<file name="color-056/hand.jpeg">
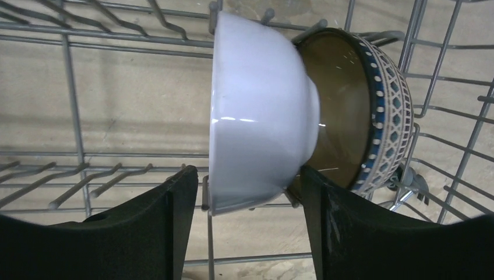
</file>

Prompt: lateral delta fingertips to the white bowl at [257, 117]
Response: Just about 0.4 cm to the right.

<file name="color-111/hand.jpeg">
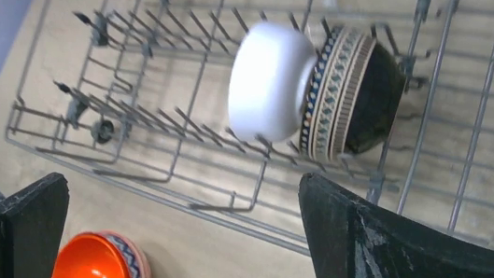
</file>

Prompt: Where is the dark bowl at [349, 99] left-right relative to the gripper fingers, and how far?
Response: I'd say 11.6 cm to the right.

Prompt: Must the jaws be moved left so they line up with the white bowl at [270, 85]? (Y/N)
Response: N.

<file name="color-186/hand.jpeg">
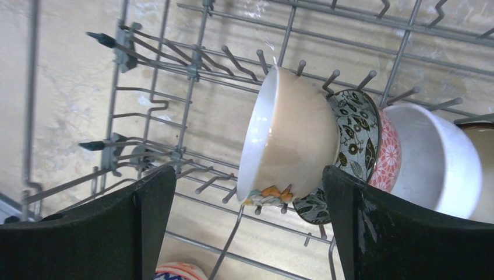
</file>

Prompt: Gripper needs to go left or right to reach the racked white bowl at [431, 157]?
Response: I'd say right.

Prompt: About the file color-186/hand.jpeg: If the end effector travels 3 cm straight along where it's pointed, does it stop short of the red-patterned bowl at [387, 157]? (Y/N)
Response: N.

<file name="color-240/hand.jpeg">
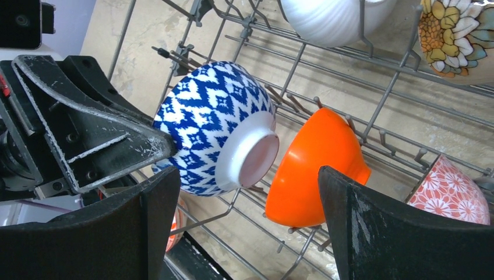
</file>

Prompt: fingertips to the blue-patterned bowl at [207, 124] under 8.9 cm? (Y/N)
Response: Y.

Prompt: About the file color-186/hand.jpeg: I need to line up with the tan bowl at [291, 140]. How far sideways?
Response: For the tan bowl at [291, 140]: 2.6 cm to the right.

